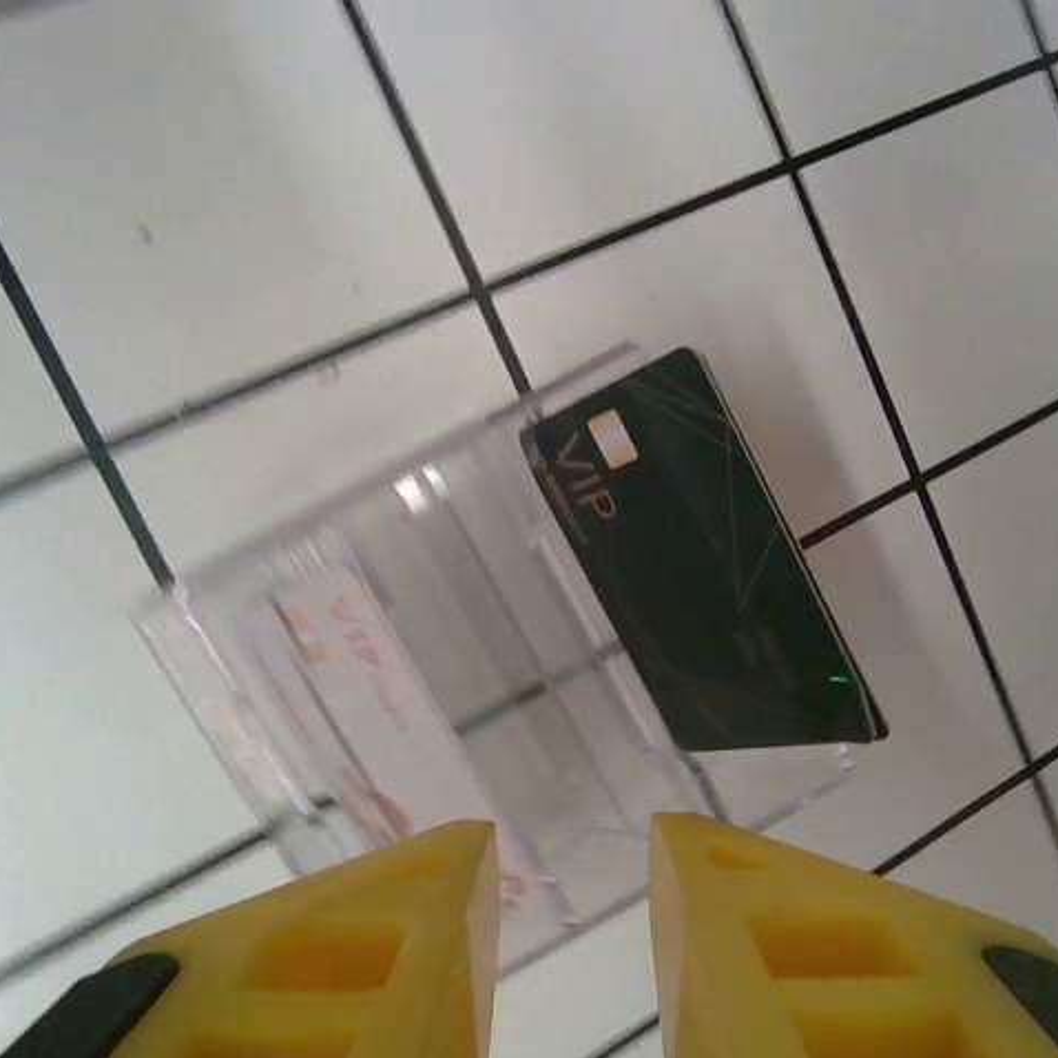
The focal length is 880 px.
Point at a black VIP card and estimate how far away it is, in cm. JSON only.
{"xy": [647, 474], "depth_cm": 17.7}
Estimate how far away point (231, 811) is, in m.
0.21
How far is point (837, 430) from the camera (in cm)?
25.3
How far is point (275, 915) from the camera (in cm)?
7.0
